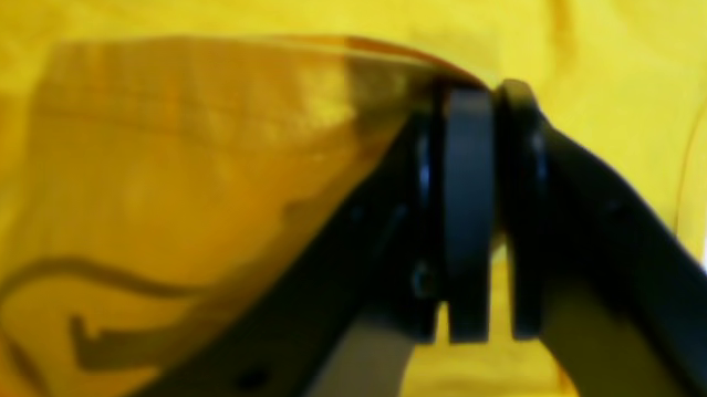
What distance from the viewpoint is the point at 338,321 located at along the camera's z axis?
6.9 cm

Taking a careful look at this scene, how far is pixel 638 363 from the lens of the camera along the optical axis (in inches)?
2.44

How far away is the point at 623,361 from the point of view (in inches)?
2.61

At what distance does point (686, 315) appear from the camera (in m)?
0.06

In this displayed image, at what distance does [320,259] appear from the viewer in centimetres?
7.9

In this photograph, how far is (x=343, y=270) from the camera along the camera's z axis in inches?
3.01
